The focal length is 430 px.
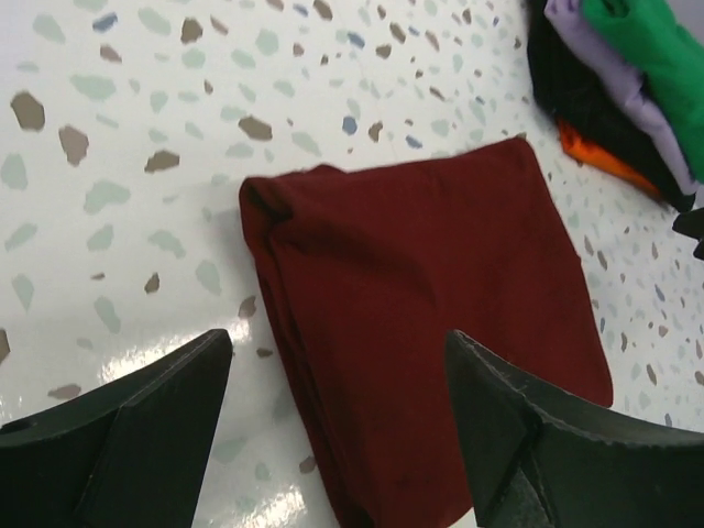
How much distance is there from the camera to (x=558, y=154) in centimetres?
43.6

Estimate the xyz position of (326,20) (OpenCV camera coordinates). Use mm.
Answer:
(-25, -185, 319)

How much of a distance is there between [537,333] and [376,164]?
0.539 feet

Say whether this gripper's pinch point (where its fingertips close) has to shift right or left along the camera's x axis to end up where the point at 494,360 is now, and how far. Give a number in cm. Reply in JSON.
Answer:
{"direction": "right", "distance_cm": 4.3}

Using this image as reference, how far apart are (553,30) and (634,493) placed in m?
0.515

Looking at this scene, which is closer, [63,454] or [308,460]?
[63,454]

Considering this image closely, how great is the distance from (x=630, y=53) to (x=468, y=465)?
1.379 ft

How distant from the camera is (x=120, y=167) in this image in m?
0.215

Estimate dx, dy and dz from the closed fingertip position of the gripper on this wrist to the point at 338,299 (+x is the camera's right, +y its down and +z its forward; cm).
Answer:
(-0.3, -0.8, 7.6)

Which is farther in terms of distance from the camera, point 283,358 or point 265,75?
point 265,75

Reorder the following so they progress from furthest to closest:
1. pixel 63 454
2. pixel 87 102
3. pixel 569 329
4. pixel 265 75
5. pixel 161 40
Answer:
pixel 569 329
pixel 265 75
pixel 161 40
pixel 87 102
pixel 63 454

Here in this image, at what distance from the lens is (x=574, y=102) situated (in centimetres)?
40.6

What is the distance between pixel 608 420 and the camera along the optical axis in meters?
0.072

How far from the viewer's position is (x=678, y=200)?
1.646 feet

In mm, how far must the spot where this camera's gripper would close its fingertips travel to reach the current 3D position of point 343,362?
72

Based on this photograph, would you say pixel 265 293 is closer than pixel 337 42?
Yes

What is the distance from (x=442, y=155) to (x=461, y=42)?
0.140 metres

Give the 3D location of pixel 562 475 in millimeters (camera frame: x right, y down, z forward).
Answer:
(31, 32, 65)

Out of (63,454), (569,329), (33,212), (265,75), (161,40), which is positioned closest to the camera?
(63,454)

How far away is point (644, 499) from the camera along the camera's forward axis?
52mm

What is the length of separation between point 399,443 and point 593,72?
410mm

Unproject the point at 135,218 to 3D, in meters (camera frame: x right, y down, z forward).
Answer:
(-0.111, -0.025, 0.212)

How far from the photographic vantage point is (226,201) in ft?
0.785

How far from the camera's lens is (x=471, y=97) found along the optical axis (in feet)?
1.268

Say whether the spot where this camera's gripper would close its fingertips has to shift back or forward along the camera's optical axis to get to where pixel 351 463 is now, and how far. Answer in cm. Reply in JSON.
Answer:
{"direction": "forward", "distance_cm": 5.7}

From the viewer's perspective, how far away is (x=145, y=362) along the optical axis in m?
0.197

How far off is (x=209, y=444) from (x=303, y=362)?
0.097 m
